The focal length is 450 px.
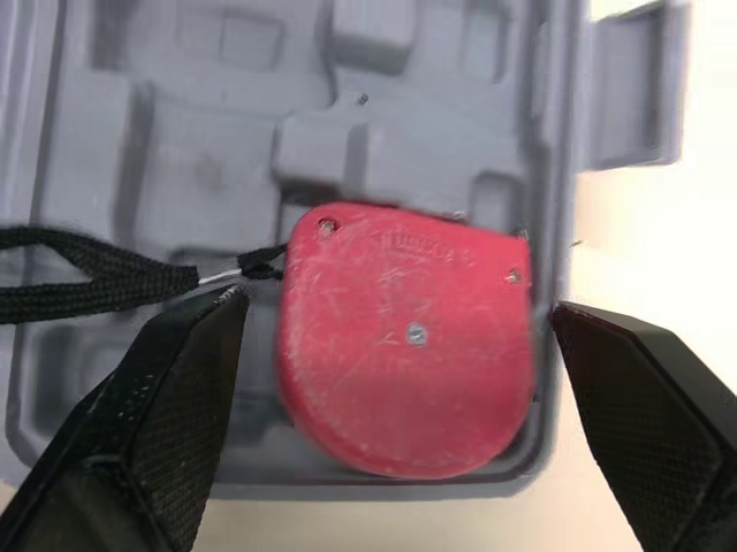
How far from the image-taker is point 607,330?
80 mm

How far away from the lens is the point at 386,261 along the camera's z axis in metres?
0.095

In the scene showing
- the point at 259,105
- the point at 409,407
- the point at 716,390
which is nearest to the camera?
the point at 716,390

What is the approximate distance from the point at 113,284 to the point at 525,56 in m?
0.117

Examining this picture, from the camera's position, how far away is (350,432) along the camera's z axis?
85mm

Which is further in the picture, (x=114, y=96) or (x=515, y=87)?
(x=515, y=87)

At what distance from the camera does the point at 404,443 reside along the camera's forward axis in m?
0.087

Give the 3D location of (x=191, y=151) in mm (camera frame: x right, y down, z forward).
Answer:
(-41, -30, 104)

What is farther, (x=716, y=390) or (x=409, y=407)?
(x=409, y=407)

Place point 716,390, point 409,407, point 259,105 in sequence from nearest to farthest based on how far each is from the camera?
point 716,390, point 409,407, point 259,105

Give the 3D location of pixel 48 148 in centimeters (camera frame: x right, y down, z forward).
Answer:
(-6.3, -2.6, 8.8)

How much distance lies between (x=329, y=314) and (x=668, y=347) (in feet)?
0.194

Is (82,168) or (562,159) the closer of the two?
(82,168)

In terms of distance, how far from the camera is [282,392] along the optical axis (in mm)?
88

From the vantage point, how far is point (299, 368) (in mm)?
87

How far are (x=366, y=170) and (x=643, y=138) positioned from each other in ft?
0.211

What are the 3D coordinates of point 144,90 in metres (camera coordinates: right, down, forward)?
(-0.049, -0.042, 0.099)

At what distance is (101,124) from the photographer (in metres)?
0.091

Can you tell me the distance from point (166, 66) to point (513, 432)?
0.377 ft

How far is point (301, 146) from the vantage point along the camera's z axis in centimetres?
10.4

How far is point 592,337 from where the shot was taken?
0.086 m

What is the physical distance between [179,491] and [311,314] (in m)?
0.038
